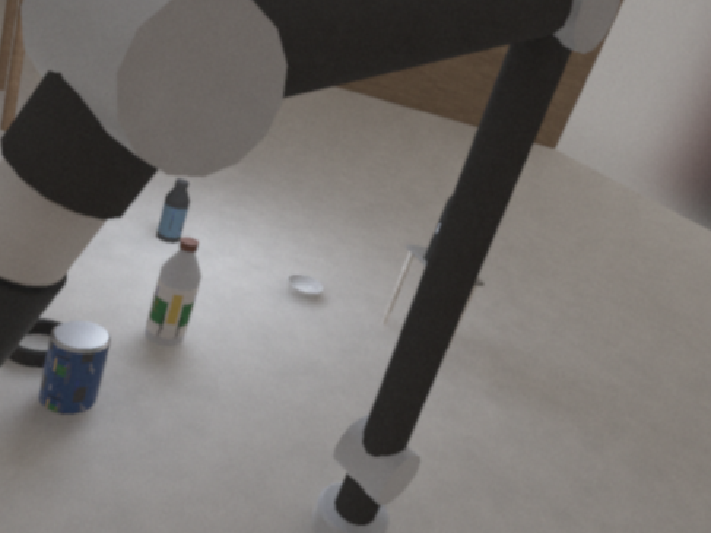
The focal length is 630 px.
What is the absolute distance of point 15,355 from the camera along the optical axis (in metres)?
0.954

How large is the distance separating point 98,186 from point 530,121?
44.7cm

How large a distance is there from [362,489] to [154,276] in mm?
698

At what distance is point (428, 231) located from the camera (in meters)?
2.215

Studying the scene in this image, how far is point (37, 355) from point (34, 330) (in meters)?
0.086

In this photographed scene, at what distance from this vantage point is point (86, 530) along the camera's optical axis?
2.459 ft

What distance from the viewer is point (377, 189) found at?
248.8cm

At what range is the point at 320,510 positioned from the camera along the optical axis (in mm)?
843

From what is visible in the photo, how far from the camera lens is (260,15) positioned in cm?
25.6

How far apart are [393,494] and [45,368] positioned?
1.609ft

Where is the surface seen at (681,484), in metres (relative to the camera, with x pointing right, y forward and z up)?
(0.662, 1.255, -0.442)

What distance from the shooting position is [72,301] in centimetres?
114.1

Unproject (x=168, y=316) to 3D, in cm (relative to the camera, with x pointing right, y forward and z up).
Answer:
(-31.1, 108.8, -8.3)

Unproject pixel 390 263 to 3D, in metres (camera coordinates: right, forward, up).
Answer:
(0.103, 1.814, 0.009)

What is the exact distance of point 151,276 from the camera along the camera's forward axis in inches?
51.41

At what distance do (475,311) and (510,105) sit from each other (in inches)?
45.23

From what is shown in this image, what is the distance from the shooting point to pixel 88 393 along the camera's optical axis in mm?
896
